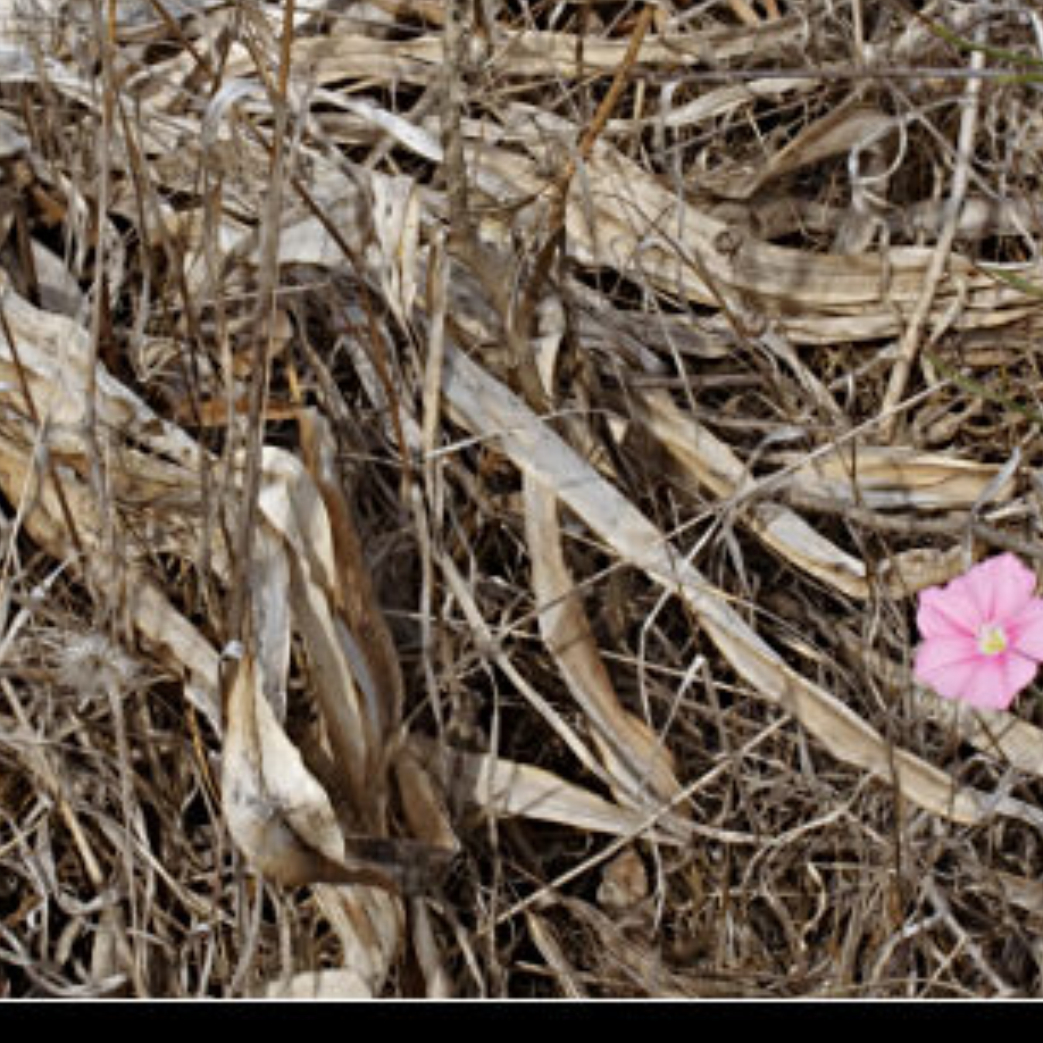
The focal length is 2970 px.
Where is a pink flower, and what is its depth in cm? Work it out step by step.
Pixel: (986, 632)
Edges: (921, 679), (1034, 594)
Apparent span = sqrt((1034 - 921)**2 + (679 - 594)**2) = 141 px
True span ~ 2.8 cm
Depth = focal length * true span / apparent span = 2970 * 2.8 / 141 = 59.0 cm
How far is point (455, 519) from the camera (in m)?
0.586
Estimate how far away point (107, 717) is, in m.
0.585
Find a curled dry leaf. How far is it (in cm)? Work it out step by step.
Pixel: (277, 792)
Edges: (226, 652), (318, 881)
Apparent span = sqrt((318 - 226)**2 + (881 - 652)**2) = 247 px
True span ~ 4.5 cm
Depth = focal length * true span / apparent span = 2970 * 4.5 / 247 = 54.1 cm
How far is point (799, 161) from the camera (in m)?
0.618
